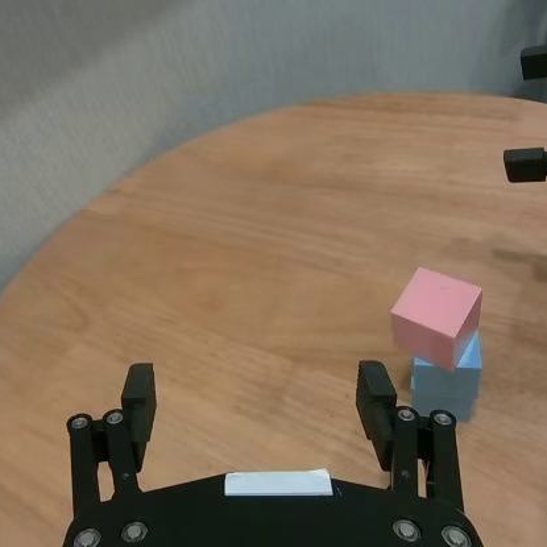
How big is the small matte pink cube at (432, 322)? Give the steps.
Real size ≈ 4.0 cm
Edges: (417, 356), (453, 279)
Apparent size = √((453 - 417)² + (356 - 279)²) = 85 px
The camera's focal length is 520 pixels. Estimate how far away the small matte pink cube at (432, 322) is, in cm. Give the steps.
Depth = focal length · real size / apparent size = 520 · 4.0 / 85 = 24.5 cm
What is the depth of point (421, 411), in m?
0.28
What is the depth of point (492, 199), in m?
0.38
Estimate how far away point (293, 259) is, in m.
0.40
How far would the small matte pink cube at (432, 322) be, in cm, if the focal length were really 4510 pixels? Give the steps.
Depth = focal length · real size / apparent size = 4510 · 4.0 / 85 = 212.2 cm
